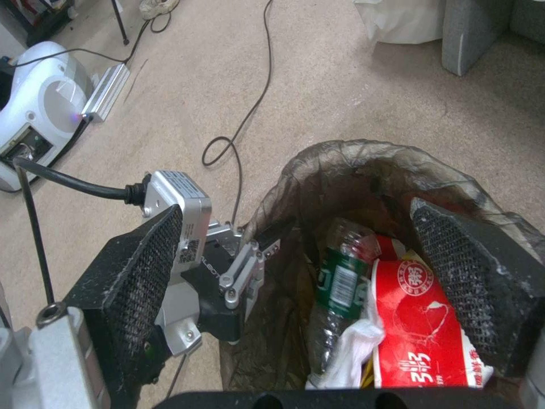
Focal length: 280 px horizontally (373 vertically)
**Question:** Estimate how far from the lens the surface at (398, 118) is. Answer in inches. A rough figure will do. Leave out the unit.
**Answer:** 26

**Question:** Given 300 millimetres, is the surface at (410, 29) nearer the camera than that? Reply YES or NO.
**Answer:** NO

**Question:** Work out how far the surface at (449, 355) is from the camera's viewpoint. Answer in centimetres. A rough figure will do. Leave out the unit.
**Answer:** 27

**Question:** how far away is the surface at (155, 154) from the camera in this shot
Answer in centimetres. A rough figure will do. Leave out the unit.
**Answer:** 103

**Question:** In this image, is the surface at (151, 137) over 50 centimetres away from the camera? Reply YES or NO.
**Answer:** YES

